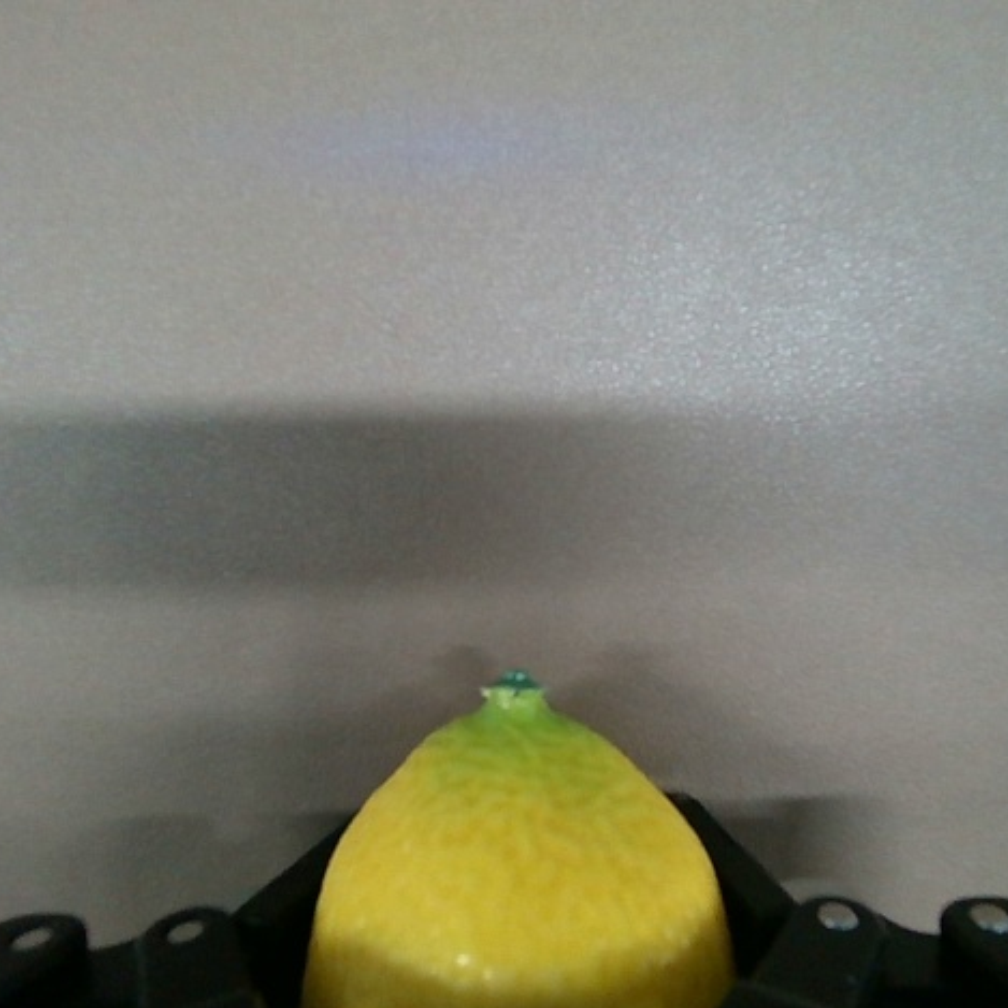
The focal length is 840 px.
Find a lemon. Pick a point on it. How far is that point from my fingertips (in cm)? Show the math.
Where the fingertips would meet: at (535, 822), depth ≈ 16.4 cm
Lemon: at (514, 886), depth ≈ 9.5 cm
Forward = object depth - fingertip depth = 9.5 - 16.4 = -6.9 cm
Right of the fingertips ≈ 0.2 cm
Down from the fingertips ≈ -1.8 cm
Straight-line distance = √(forward² + right² + down²) = √((-6.9)² + 0.2² + (-1.8)²) = 7.1 cm
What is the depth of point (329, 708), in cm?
14.1
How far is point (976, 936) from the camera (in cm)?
9.6
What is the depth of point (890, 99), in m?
0.13
